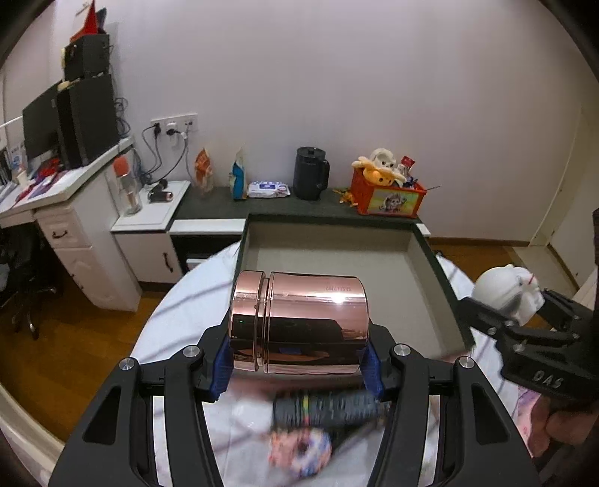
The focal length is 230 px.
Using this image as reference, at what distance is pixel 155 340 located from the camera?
0.228 meters

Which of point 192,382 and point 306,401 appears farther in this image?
point 306,401

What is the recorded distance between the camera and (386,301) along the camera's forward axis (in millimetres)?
301

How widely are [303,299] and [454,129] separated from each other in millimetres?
1426

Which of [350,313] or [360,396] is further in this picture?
[360,396]

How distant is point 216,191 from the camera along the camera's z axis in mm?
1071

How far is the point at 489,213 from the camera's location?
1.378 metres

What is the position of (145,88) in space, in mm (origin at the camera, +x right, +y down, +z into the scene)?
(-688, -730, 717)

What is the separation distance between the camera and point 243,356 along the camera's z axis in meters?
0.084

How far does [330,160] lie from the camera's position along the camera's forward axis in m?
1.081

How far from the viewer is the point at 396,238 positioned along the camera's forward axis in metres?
0.370

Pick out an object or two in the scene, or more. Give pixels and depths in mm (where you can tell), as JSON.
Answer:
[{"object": "black remote", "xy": [330, 408], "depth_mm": 173}, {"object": "open box", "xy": [442, 285], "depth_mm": 271}, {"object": "pink block toy", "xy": [300, 450]}, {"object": "white desk", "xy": [67, 210]}, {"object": "shiny rose-gold can", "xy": [300, 322], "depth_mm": 83}, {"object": "round table", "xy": [176, 311], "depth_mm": 263}]

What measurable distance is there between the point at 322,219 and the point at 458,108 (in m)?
1.239

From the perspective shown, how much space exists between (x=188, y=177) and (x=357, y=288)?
3.890 feet

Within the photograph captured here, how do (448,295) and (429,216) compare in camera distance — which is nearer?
(448,295)

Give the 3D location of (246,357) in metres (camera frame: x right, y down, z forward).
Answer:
(-0.019, 0.044, 0.084)

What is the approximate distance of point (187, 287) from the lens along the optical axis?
0.294 m

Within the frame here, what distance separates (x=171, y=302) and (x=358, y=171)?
3.223ft
